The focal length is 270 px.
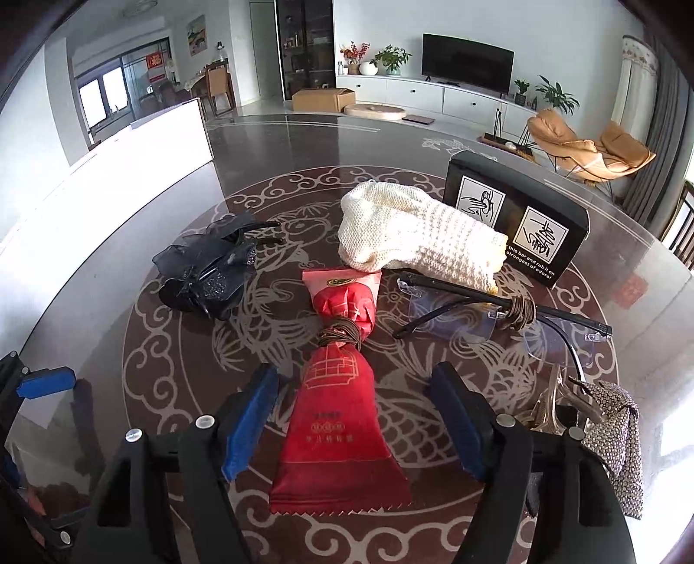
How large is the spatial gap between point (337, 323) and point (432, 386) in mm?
50

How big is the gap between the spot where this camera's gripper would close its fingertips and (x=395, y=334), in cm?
2.9

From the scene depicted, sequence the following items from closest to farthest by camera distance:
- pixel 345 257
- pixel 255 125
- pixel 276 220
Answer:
pixel 345 257 → pixel 276 220 → pixel 255 125

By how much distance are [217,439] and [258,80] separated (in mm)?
5082

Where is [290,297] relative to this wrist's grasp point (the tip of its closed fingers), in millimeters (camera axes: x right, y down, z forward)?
(-37, -37, 27)

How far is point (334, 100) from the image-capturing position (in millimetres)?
2117

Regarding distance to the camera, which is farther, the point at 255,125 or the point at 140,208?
the point at 255,125

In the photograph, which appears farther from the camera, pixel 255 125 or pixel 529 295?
pixel 255 125

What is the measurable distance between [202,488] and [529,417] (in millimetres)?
141

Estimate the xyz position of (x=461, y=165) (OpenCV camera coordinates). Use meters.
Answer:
(0.071, -0.086, 0.147)

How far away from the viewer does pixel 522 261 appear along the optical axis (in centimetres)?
15.8

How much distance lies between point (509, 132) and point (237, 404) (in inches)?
107.42

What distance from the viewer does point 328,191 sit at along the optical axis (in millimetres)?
231

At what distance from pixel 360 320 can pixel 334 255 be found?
7.0 cm

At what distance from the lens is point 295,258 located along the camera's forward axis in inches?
6.94

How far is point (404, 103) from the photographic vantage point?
7.032 feet

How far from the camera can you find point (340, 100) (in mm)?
2146

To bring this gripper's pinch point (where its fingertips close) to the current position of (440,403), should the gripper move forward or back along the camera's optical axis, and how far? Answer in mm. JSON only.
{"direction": "back", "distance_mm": 32}

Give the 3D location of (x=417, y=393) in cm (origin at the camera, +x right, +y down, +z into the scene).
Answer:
(3.1, 4.5, 11.9)

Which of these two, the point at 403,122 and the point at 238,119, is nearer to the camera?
the point at 238,119

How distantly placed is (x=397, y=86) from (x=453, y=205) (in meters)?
2.80

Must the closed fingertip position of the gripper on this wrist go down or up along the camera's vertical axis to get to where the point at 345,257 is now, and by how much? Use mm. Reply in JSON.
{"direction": "up", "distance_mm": 59}

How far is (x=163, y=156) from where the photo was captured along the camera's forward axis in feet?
0.80

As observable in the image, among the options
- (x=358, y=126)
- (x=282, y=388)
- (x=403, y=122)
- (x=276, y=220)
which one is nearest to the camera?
(x=282, y=388)

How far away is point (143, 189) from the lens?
9.47 inches

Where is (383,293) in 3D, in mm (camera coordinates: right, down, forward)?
(19, -3, 156)

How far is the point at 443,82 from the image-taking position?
1876 mm
